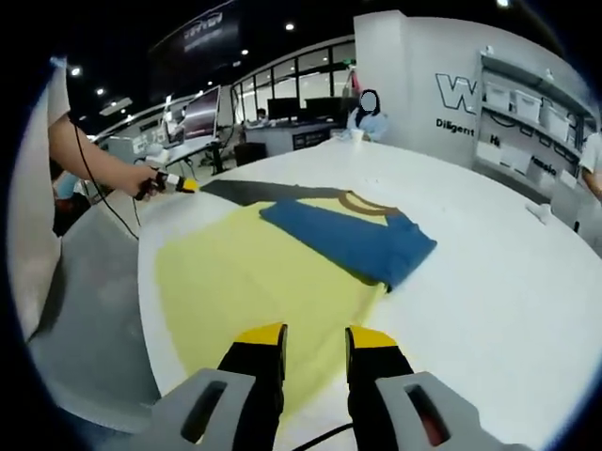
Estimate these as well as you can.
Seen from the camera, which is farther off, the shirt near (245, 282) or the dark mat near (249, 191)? the dark mat
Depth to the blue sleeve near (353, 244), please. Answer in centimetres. about 30.5 centimetres
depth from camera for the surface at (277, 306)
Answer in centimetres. about 22.6 centimetres
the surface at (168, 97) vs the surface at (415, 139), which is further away the surface at (168, 97)
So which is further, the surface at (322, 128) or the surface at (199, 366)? the surface at (322, 128)
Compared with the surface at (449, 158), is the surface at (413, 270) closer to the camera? yes
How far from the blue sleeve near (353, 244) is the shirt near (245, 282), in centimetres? about 17.0 centimetres
